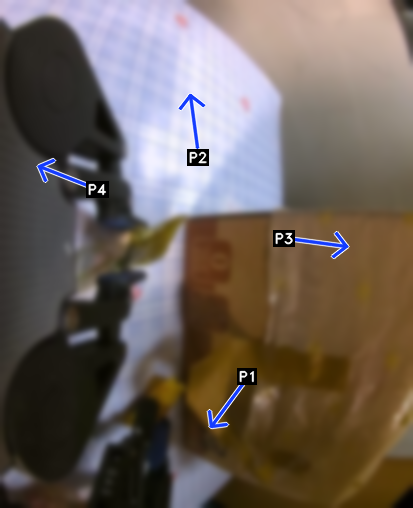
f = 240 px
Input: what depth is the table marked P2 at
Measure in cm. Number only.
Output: 21.1
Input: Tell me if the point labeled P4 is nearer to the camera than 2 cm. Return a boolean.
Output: False
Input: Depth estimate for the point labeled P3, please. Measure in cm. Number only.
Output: 12.9
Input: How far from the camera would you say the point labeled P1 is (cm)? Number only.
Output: 13.9
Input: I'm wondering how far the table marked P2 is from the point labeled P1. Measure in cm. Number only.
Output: 30.1
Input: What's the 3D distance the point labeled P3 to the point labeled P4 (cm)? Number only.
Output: 15.6
